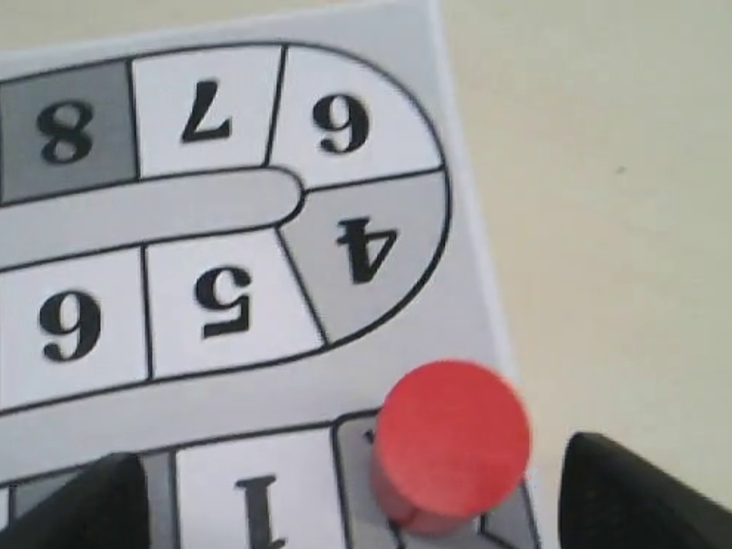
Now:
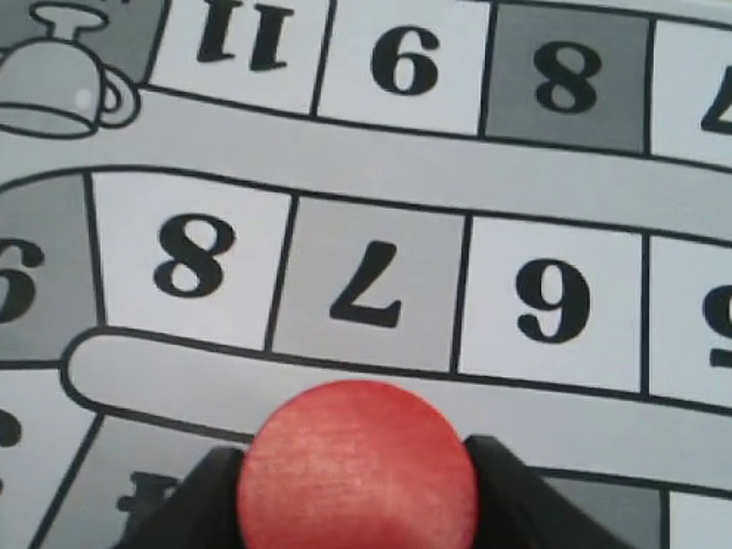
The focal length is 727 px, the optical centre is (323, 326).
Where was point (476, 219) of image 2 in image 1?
[1, 276]
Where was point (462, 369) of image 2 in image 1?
[0, 406]
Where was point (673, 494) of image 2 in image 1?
[179, 453]
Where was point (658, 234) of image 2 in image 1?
[153, 243]
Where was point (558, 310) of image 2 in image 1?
[75, 331]
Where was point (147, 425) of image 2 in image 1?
out of view
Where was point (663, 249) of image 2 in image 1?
[157, 254]
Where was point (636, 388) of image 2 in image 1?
[143, 376]
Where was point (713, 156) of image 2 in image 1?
[193, 163]
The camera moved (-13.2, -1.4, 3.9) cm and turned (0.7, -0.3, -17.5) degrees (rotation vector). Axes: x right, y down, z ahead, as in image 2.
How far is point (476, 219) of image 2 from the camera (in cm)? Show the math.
Match in image 1: (1, 276)
Lens distortion: small
With the camera's turn undone = (1, 276) rotated by (-0.7, 0.3, 17.5) degrees = (34, 191)
Disparity in x = 34 - 476 = -442 px
Pixels from centre = 34 - 323 = -289 px
Depth = (focal length * move right - pixels from centre * move ahead) / disparity = (727 * (-13.2) - (-289) * 3.9) / (-442) = (-9596.4 - (-1127.1)) / (-442) = -8469.3 / (-442) = 19.2 cm
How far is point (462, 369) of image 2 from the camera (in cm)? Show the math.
Match in image 1: (0, 406)
Lens distortion: small
With the camera's turn undone = (0, 406) rotated by (-0.7, 0.3, 17.5) degrees = (-6, 315)
Disparity in x = -6 - 462 = -468 px
Pixels from centre = -6 - 323 = -329 px
Depth = (focal length * move right - pixels from centre * move ahead) / disparity = (727 * (-13.2) - (-329) * 3.9) / (-468) = (-9596.4 - (-1283.1)) / (-468) = -8313.3 / (-468) = 17.8 cm
